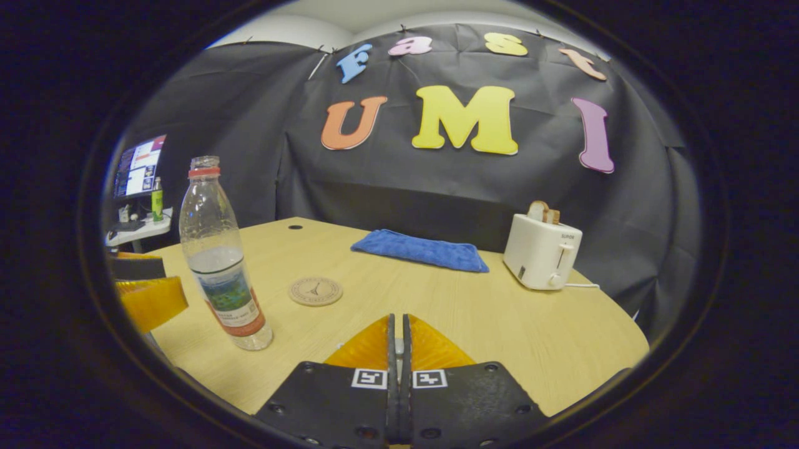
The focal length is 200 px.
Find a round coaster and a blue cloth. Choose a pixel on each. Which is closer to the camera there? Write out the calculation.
Round coaster: pixel (314, 292), depth ≈ 29.6 cm
Blue cloth: pixel (456, 256), depth ≈ 51.3 cm
Comparison: 29.6 < 51.3
Closer to the camera: round coaster
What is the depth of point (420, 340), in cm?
10.2
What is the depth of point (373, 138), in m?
0.713
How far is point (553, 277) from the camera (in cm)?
31.8
